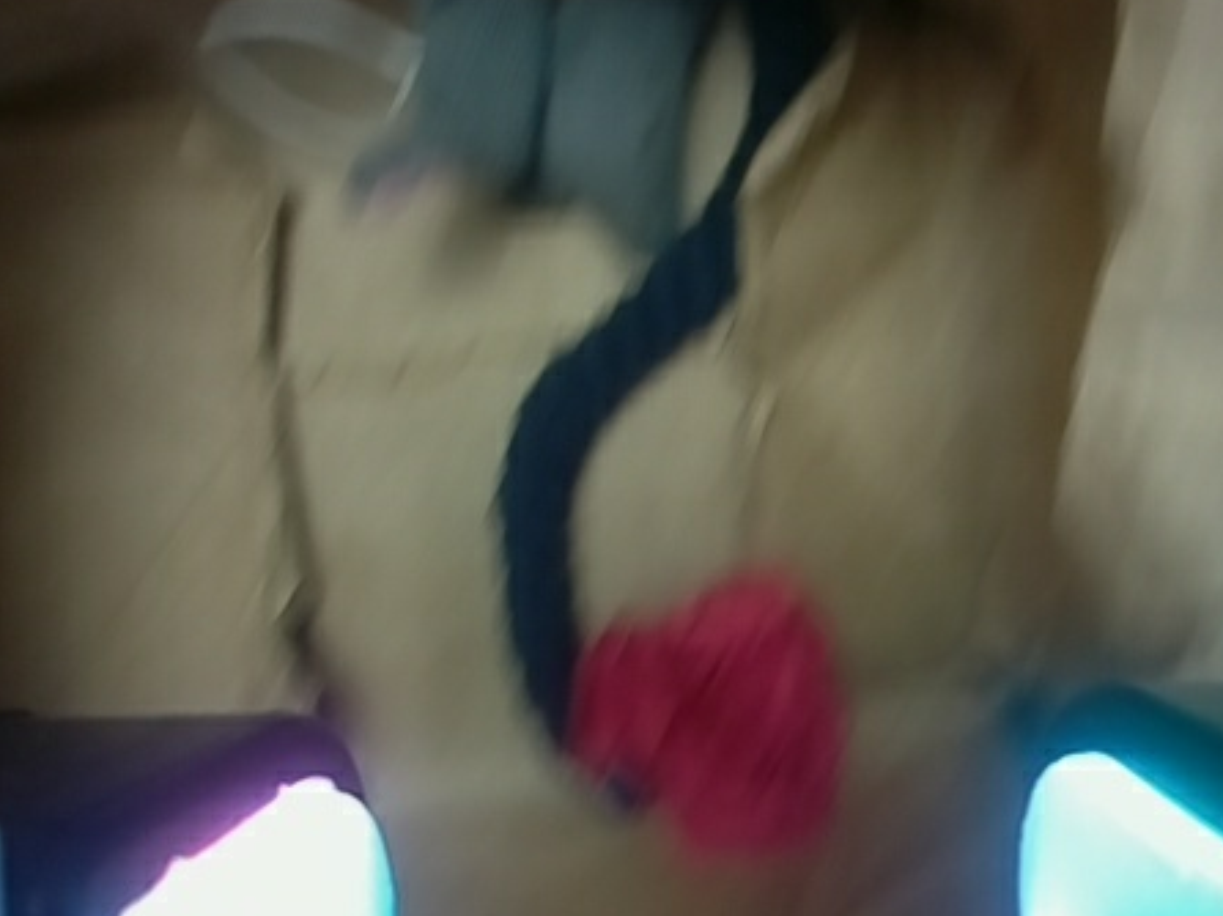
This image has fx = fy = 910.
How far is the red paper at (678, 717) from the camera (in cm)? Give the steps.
Physical span ≈ 5.6 cm
Edges: (571, 717), (843, 717)
Span in the image = 843 - 571 = 272 px
Depth = focal length * physical span / span in the image = 910 * 5.6 / 272 = 18.7 cm
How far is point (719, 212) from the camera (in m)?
0.192
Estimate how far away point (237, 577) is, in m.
0.196
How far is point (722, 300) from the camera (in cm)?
19.8
